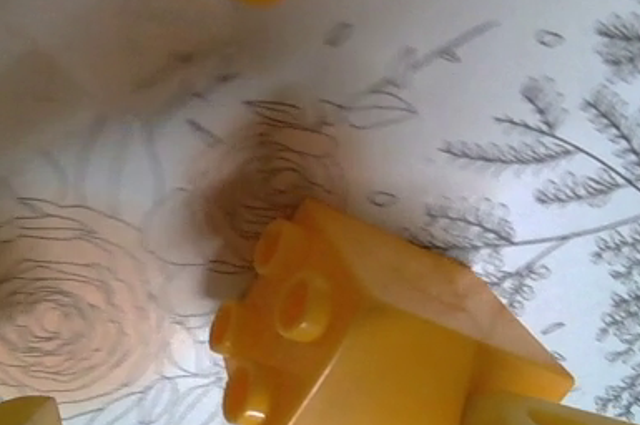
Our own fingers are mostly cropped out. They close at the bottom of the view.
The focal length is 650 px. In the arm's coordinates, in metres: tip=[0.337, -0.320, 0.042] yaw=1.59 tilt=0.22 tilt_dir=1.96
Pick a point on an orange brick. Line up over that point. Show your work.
Orange brick: pixel (374, 367)
Spot straight below the gripper: (267, 421)
Offset right in the image ≈ 0.013 m
Offset up in the image ≈ 0.013 m
Image right, in the arm's axes = (cos(yaw), sin(yaw)) = (cos(1.59), sin(1.59)) = (-0.019, 1.000)
Image up, in the arm's axes = (-sin(yaw), cos(yaw)) = (-1.000, -0.019)
Move = offset right × image right + offset up × image up = 0.013 × (-0.019, 1.000) + 0.013 × (-1.000, -0.019) = (-0.013, 0.013) m
Goal = tip + move = (0.337, -0.320) + (-0.013, 0.013) = (0.324, -0.307) m
Distance to move = √((-0.013)² + 0.013²) = 0.018 m
Lined up before moving (within 0.02 m)? 0.018 < 0.02, so yes
